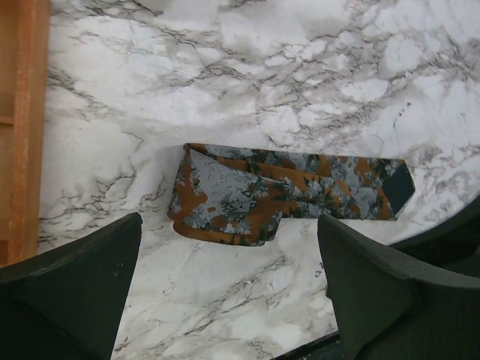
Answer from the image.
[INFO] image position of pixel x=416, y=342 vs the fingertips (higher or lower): lower
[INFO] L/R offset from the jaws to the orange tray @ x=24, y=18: 127 millimeters to the left
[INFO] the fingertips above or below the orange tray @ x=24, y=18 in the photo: below
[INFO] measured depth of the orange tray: 179 millimeters
